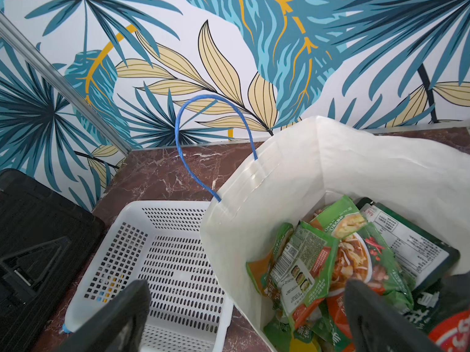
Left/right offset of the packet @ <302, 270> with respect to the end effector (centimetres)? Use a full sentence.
Compared with the fingertips, the packet @ <302, 270> sits off to the side by 9.0 centimetres to the right.
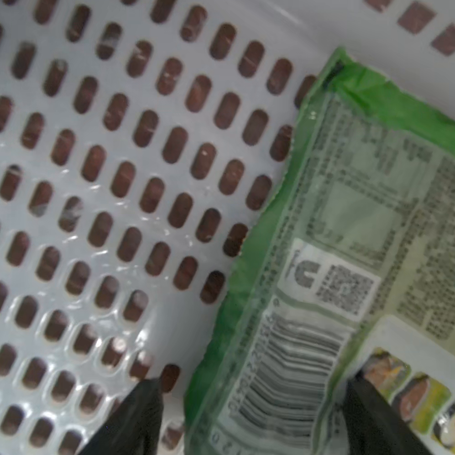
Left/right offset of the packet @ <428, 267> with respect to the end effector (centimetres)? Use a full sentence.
Compared with the fingertips, the packet @ <428, 267> sits off to the side by 5.2 centimetres to the right.
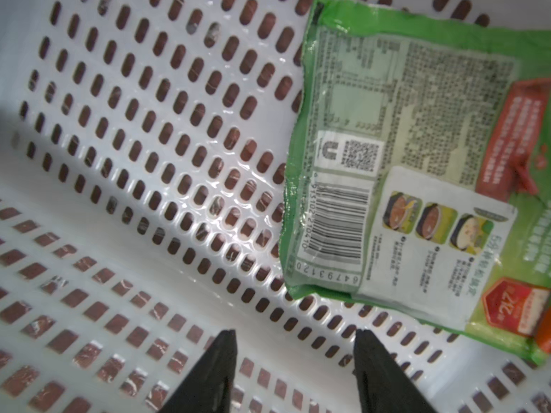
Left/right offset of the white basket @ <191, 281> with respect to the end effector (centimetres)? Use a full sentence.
Compared with the fingertips, the white basket @ <191, 281> sits off to the side by 6.1 centimetres to the left.
